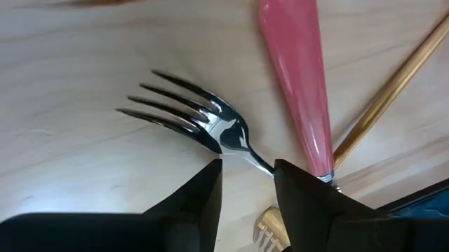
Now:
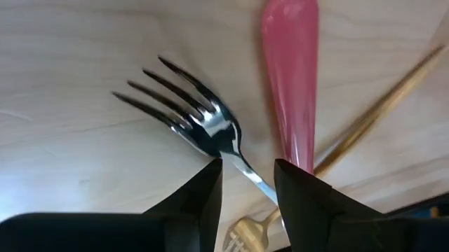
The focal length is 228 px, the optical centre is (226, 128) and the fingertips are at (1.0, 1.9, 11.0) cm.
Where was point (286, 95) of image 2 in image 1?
[293, 84]
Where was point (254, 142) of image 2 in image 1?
[265, 133]
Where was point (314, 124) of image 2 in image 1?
[327, 109]
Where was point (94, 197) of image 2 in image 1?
[127, 200]
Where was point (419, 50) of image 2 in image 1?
[433, 13]
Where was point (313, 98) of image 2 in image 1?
[322, 83]
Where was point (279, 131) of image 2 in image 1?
[293, 118]
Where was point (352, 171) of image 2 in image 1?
[376, 148]
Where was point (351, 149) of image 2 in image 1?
[371, 126]
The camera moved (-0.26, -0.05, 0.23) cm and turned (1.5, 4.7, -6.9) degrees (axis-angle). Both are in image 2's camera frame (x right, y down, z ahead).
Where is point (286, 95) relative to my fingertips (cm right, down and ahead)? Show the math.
In image 1: (293, 84)
Lens distortion: small
With the camera's turn undone = (293, 84) rotated by (-1.5, -4.7, 6.9) degrees = (277, 98)
Shift in x = 277 - 286 = -9 px, too small to triangulate
Depth by eye ≈ 9.3 cm
Right of the camera = (x - centre x) × depth / focal length = (286 - 226) × 9.3 / 228 = 2.4 cm
Down from the camera = (y - centre y) × depth / focal length = (95 - 128) × 9.3 / 228 = -1.3 cm
Offset = (right, down, depth) - fingertips = (2.4, -1.3, 9.3) - (1.0, 1.9, 11.0) = (1.4, -3.2, -1.7) cm
If I closed now, would that point be between the fingertips? no
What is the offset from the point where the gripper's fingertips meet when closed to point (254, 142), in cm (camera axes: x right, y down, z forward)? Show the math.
In image 1: (265, 133)
Lens distortion: small
With the camera's turn undone = (265, 133) rotated by (-1.5, -4.7, 6.9) degrees = (245, 142)
Shift in x = 245 - 254 = -9 px, too small to triangulate
Depth by eye ≈ 11.2 cm
Right of the camera = (x - centre x) × depth / focal length = (254 - 226) × 11.2 / 228 = 1.4 cm
Down from the camera = (y - centre y) × depth / focal length = (142 - 128) × 11.2 / 228 = 0.7 cm
Offset = (right, down, depth) - fingertips = (1.4, 0.7, 11.2) - (1.0, 1.9, 11.0) = (0.4, -1.2, 0.2) cm
If I closed now, would that point be between the fingertips? maybe
